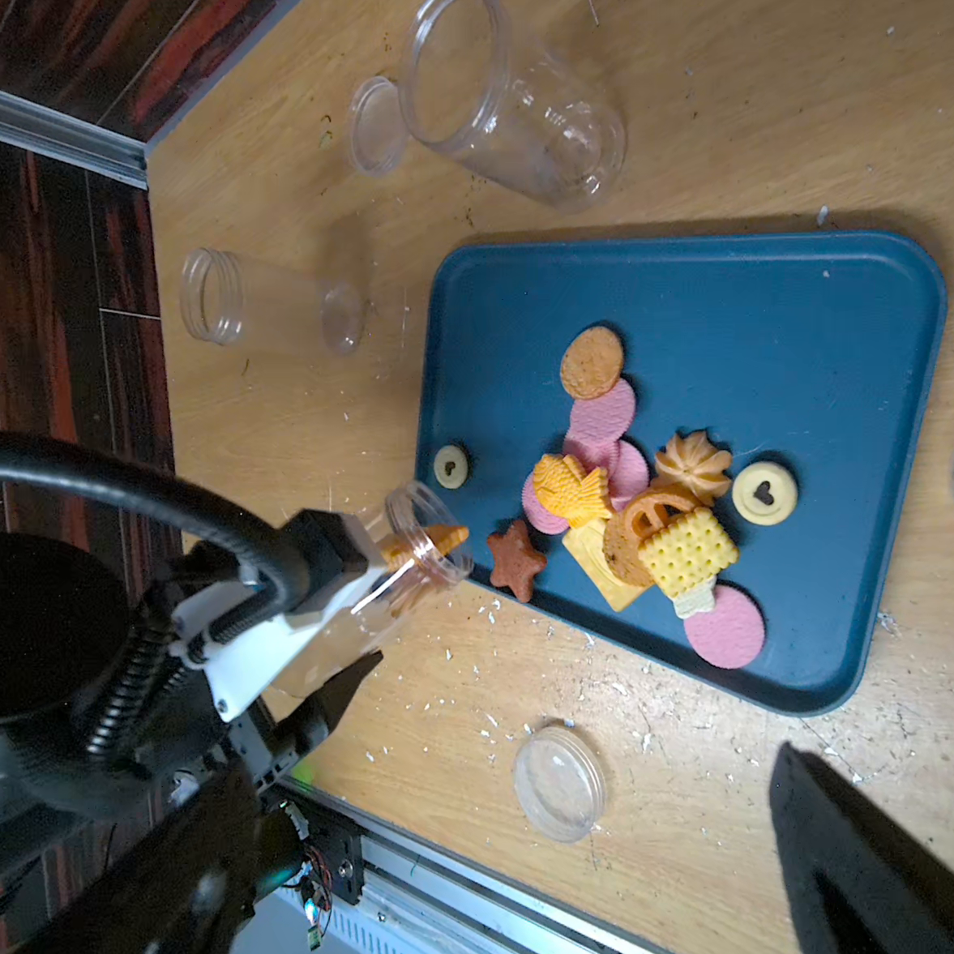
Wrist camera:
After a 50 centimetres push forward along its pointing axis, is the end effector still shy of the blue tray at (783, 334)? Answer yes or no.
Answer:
No
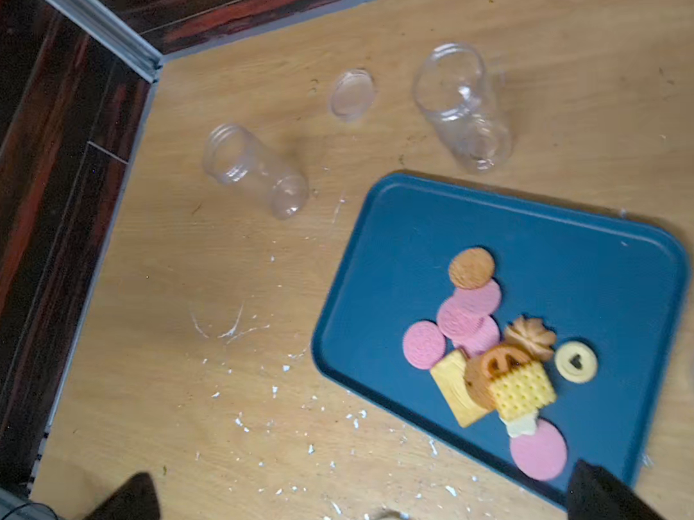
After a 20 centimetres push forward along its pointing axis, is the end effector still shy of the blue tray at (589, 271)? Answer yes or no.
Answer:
Yes
